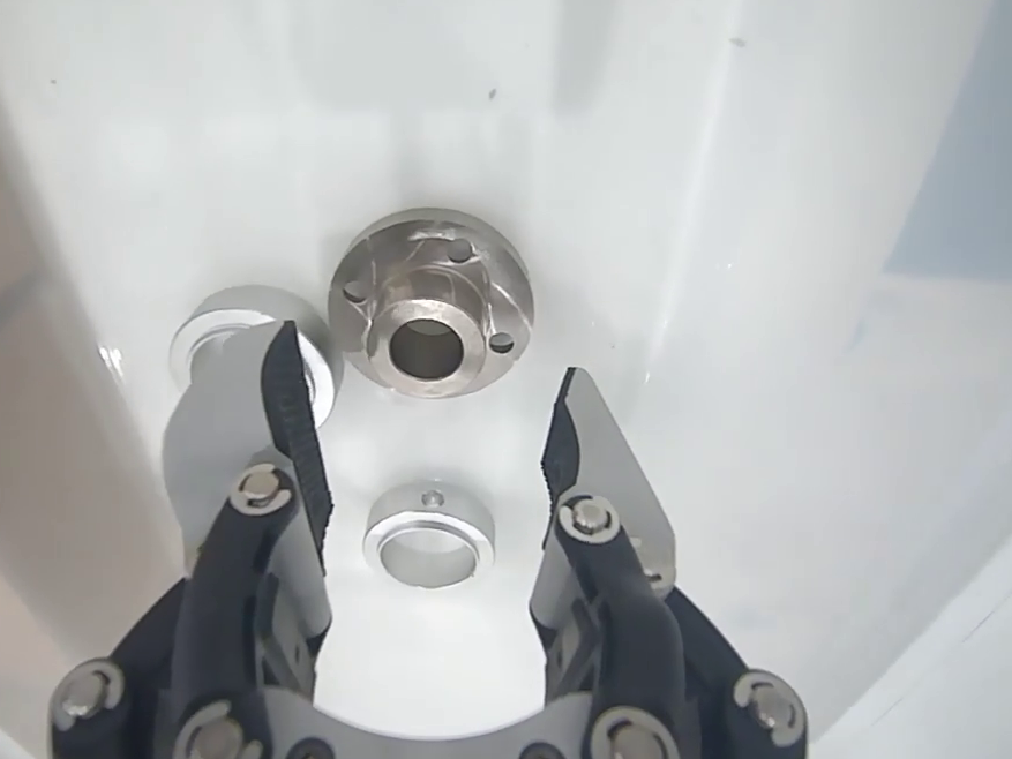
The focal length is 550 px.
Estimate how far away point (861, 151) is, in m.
0.124
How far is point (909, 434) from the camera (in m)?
0.175
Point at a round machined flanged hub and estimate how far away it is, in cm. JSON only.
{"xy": [432, 301], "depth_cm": 12.9}
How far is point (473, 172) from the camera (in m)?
0.136
